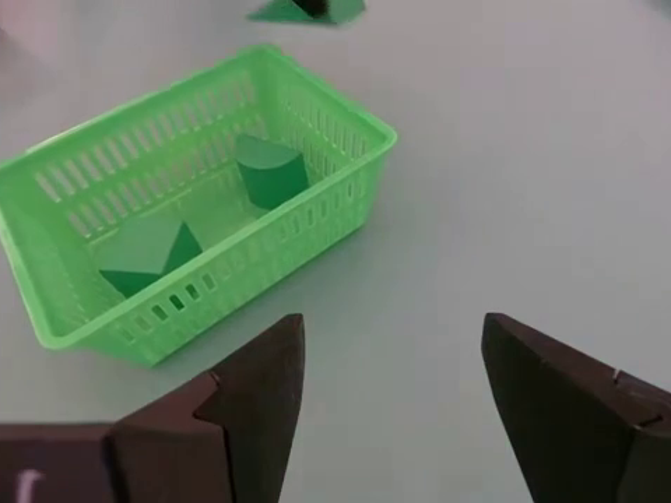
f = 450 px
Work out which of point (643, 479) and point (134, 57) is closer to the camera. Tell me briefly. Point (643, 479) is closer.
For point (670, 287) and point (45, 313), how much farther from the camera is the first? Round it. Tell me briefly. 0.04 m behind.
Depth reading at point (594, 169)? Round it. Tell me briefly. 0.24 m from the camera.
